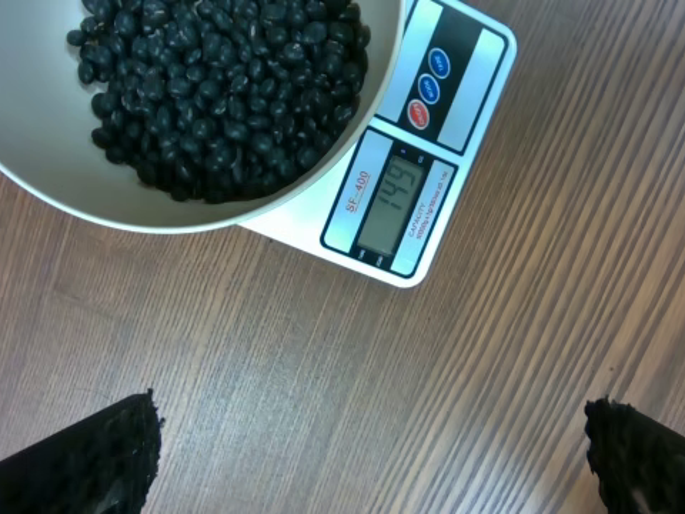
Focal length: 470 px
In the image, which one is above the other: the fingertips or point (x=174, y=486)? The fingertips appear above point (x=174, y=486) in the image.
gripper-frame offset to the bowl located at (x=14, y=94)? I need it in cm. 14.6 cm to the left, 5.1 cm up and 12.1 cm forward in the hand's frame.
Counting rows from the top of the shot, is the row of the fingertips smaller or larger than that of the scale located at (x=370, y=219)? The row number is larger for the fingertips.
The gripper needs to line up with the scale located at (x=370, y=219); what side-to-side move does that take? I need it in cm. Probably 0.7 cm to the left.
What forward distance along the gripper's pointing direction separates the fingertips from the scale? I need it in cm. I'd say 16.5 cm.
